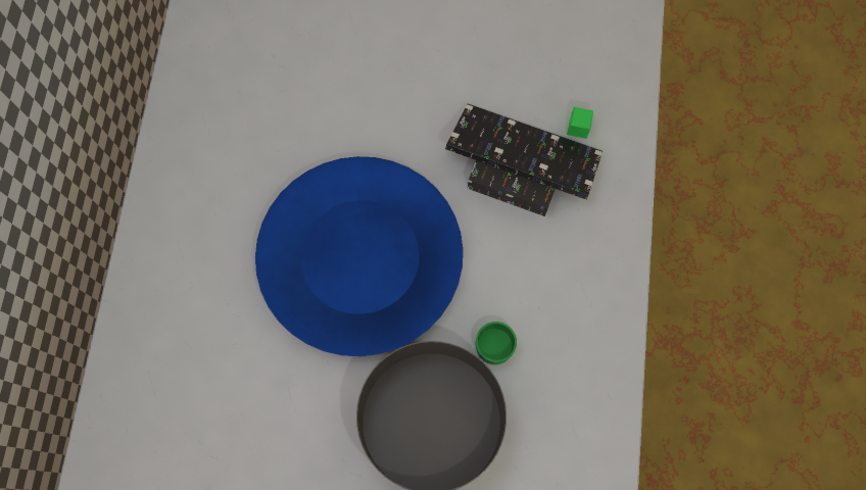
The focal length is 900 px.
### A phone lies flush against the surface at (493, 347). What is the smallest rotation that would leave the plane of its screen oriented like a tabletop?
roughly 0 degrees

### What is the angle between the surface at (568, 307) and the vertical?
roughly 90 degrees

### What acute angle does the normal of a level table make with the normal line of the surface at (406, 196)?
roughly 14 degrees

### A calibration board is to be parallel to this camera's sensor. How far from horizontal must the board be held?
roughly 16 degrees

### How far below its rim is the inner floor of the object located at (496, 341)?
roughly 1 in

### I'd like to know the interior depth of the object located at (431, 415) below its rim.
roughly 3 in

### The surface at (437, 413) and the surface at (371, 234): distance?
roughly 9 in

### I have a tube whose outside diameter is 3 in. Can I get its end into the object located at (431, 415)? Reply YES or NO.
YES

